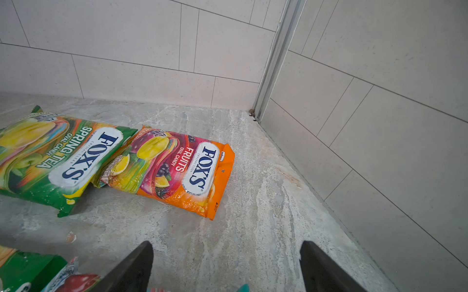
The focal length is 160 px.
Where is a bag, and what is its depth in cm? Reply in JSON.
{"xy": [173, 167], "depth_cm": 22.4}
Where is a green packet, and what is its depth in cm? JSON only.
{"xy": [56, 149], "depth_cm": 20.2}
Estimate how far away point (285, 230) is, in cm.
22.6
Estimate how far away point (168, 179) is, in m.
0.206
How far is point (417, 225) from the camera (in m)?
0.216
